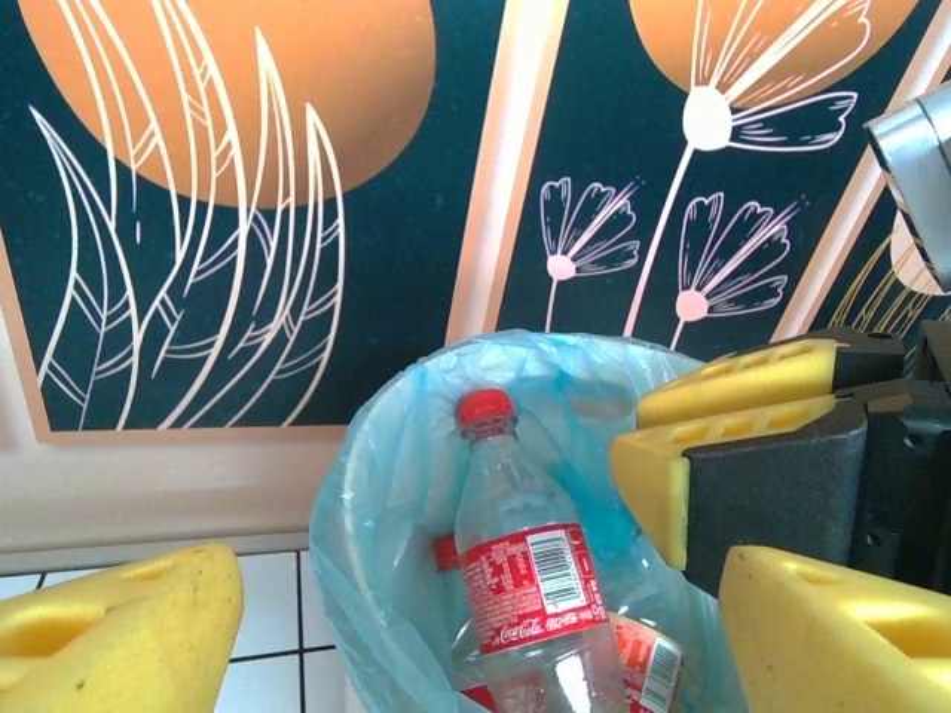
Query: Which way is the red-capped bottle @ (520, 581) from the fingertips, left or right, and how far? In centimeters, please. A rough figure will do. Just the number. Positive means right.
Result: 2
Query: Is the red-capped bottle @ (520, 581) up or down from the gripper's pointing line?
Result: down
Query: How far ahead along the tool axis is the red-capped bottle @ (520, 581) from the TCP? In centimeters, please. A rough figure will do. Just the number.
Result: 12
